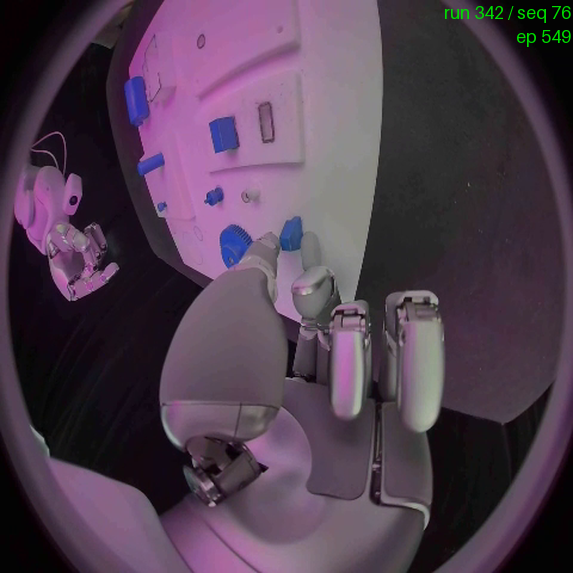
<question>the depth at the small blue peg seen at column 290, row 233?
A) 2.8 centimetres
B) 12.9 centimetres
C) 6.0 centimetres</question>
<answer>B) 12.9 centimetres</answer>
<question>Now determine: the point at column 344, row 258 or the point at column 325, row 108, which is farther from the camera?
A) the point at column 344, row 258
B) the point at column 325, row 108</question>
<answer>A) the point at column 344, row 258</answer>
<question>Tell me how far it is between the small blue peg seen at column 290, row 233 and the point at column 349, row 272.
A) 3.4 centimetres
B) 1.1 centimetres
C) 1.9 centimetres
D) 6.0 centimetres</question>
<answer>D) 6.0 centimetres</answer>
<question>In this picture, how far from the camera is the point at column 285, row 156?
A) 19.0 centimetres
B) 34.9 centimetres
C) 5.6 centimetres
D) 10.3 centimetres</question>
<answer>D) 10.3 centimetres</answer>
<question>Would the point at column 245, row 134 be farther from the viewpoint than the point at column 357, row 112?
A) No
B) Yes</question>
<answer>B) Yes</answer>
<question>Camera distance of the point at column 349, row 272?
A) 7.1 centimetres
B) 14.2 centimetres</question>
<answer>B) 14.2 centimetres</answer>
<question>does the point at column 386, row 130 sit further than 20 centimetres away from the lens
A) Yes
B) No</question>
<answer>B) No</answer>
